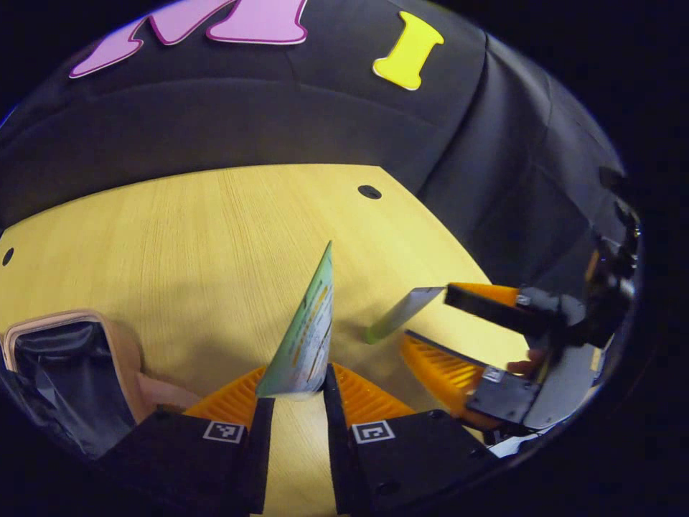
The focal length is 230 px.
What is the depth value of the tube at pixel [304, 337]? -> Somewhere near 10.0 centimeters.
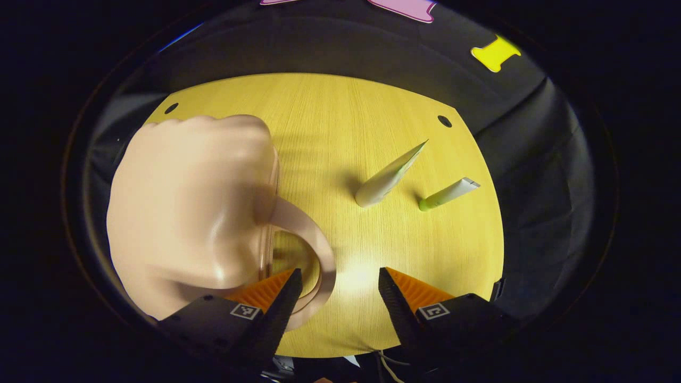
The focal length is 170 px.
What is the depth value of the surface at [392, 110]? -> Somewhere near 35.1 centimeters.
